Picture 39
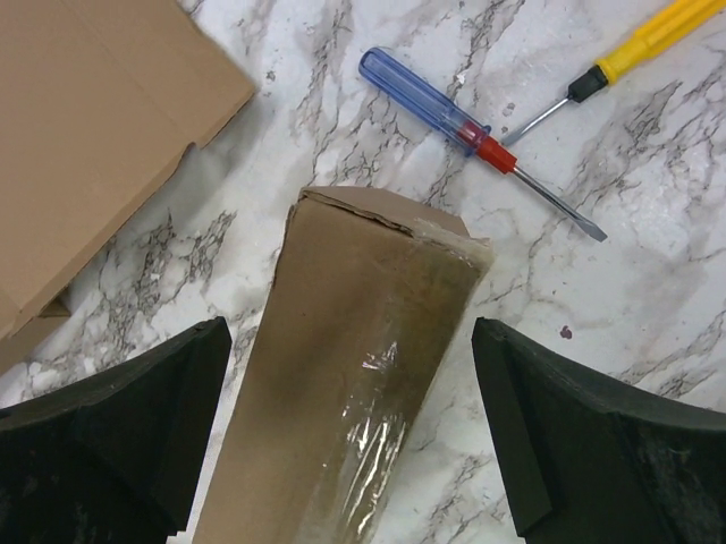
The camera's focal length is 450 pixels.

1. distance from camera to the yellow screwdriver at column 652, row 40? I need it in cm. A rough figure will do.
25
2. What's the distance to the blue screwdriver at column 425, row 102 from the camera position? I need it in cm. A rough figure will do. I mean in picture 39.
28
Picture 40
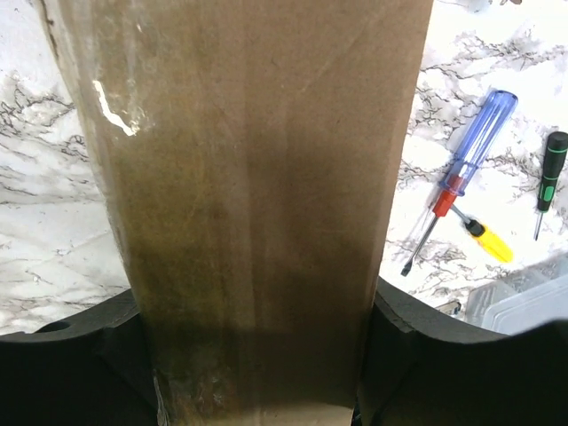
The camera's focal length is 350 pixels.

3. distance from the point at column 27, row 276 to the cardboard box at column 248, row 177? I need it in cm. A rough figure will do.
27
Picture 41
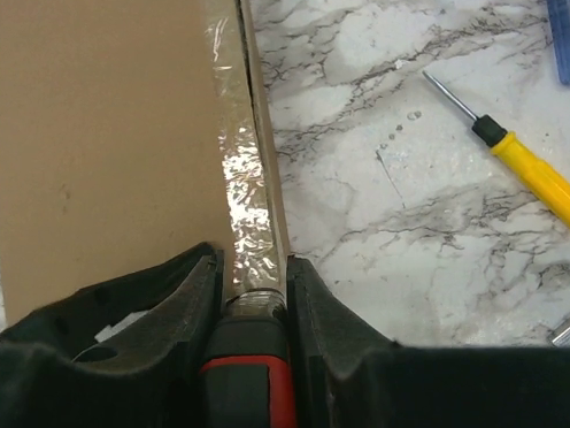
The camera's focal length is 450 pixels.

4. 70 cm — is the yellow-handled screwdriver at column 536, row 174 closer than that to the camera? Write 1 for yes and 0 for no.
1
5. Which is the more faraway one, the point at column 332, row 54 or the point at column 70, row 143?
point at column 332, row 54
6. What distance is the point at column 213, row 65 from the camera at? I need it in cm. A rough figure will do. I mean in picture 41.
25
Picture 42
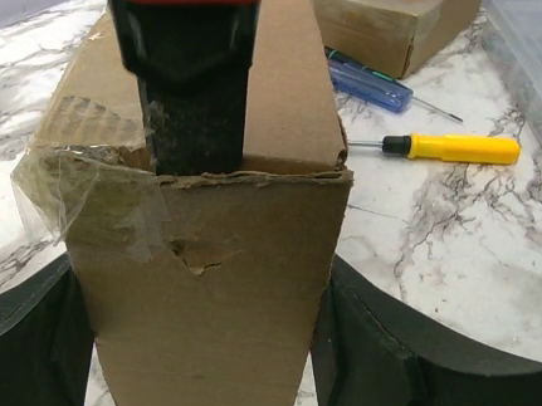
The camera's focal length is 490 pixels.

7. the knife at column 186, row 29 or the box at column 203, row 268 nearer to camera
knife
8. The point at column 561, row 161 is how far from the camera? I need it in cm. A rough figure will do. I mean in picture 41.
30
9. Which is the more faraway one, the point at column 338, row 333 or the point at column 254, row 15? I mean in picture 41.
point at column 254, row 15
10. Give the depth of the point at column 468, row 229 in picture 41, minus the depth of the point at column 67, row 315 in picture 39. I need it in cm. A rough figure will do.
-8
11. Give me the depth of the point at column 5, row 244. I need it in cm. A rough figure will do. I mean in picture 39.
33
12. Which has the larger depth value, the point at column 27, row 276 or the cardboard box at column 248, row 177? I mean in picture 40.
point at column 27, row 276
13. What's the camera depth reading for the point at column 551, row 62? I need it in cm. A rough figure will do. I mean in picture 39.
28
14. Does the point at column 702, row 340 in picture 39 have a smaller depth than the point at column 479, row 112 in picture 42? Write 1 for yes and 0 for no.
1
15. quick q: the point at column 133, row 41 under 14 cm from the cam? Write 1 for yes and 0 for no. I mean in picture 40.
1
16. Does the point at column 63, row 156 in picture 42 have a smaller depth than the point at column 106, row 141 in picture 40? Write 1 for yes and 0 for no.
0
